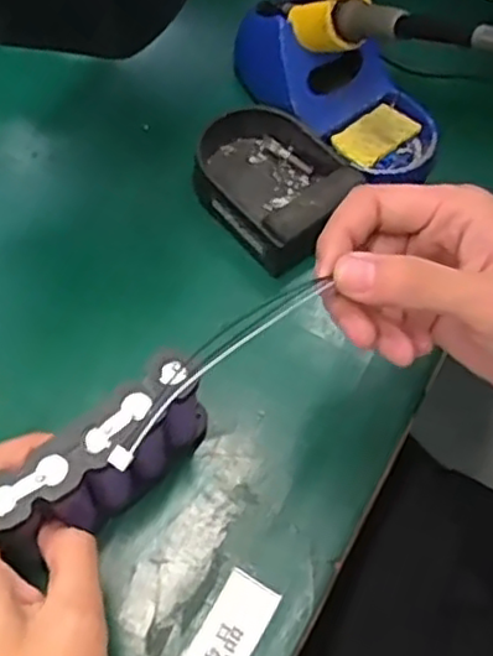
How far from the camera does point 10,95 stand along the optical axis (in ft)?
1.730

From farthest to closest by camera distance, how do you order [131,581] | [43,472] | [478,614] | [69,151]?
[69,151]
[478,614]
[131,581]
[43,472]

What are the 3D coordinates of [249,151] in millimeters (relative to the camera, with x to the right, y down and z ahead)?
(2, -117, 515)

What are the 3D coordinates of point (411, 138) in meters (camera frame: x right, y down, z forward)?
(0.110, -0.126, 0.519)

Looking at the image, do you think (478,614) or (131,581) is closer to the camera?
(131,581)

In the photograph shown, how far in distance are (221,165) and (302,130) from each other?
0.057 metres

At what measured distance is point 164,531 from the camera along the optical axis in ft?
1.313

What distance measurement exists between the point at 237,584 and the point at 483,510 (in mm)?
231

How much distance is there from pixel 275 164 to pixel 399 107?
3.88 inches

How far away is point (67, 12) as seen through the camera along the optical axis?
15.47 inches

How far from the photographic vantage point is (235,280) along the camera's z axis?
0.483 meters

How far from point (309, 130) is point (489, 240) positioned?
211mm

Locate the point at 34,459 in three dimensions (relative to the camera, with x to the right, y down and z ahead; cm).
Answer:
(-9.0, 5.6, 33.7)

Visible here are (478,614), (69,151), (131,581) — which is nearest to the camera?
(131,581)

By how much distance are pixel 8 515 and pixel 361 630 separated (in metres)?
0.247

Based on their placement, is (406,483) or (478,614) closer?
(478,614)

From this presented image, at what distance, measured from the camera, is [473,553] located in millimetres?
515

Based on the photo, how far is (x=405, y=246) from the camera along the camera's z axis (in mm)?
335

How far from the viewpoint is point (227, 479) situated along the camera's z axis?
413 millimetres

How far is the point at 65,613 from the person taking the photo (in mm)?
300

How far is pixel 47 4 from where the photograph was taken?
390 millimetres

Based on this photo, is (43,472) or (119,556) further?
(119,556)

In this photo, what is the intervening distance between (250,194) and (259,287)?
6.4 cm
